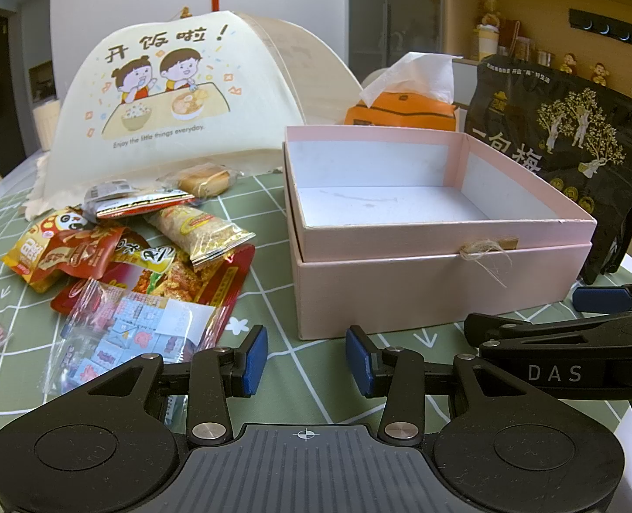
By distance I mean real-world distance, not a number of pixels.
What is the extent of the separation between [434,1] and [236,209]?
1.540 meters

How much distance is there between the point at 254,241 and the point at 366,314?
0.395ft

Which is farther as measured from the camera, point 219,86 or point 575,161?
point 219,86

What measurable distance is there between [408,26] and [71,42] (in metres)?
1.830

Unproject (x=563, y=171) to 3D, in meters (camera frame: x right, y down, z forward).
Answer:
(0.226, -0.077, 0.227)

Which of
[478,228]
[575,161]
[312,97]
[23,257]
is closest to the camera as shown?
[478,228]

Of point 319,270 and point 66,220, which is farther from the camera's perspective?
point 66,220

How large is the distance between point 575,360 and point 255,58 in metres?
0.430

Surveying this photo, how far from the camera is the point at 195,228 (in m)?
0.201

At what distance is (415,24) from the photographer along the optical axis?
1.264 metres

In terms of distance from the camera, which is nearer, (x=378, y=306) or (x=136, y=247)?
(x=378, y=306)

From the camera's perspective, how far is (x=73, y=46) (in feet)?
3.743

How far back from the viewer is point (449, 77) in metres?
0.363

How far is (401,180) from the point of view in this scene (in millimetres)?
336

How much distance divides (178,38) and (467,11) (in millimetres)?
1377

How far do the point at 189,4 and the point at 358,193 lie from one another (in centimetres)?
182.7

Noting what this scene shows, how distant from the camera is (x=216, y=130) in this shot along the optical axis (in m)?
0.350

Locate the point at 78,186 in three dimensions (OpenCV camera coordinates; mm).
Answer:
(-297, -88, 323)

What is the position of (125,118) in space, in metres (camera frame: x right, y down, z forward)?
(-0.235, -0.173, 0.331)

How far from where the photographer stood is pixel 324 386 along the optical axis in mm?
146

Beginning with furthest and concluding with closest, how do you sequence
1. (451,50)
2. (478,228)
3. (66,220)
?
(451,50)
(66,220)
(478,228)

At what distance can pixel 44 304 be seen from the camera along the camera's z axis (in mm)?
178

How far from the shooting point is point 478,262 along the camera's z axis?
0.498ft
